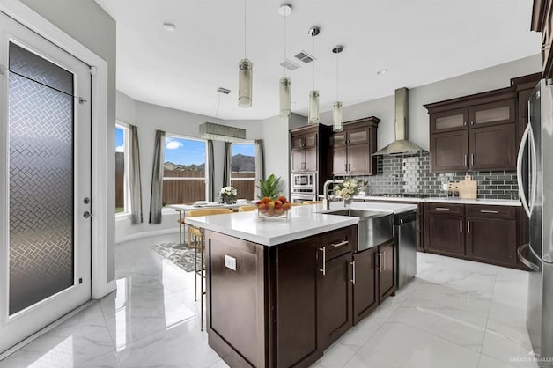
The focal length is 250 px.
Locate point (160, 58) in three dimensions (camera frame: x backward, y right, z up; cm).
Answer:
(-360, -169, 183)

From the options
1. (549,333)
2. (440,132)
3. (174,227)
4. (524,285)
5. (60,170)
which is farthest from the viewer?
(174,227)

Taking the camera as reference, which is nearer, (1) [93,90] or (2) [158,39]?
(1) [93,90]

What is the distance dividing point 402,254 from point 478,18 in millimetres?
2775

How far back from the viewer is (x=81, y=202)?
2357 mm

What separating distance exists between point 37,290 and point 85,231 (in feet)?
1.95

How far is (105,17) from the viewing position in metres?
2.62

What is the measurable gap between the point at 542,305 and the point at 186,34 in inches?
159

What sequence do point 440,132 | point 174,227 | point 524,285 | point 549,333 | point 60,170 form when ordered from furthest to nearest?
point 174,227 > point 440,132 > point 524,285 > point 60,170 > point 549,333

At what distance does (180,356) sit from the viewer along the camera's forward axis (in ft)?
5.48

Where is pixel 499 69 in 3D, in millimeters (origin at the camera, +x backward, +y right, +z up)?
(-3795, 3478, 1776)

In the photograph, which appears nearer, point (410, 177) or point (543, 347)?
point (543, 347)

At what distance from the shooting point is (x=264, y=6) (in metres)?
2.52

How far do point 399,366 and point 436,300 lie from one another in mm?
1192

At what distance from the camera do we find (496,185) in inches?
153

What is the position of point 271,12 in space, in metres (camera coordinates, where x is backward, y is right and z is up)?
(-2.62, -0.05, 1.83)

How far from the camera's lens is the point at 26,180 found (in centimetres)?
189

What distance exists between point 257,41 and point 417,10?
1833 mm

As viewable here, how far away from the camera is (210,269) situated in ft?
5.68

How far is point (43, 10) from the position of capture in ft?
6.38

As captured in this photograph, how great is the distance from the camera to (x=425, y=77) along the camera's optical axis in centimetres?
430

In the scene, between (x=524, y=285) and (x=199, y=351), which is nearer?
(x=199, y=351)

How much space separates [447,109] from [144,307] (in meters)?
5.05
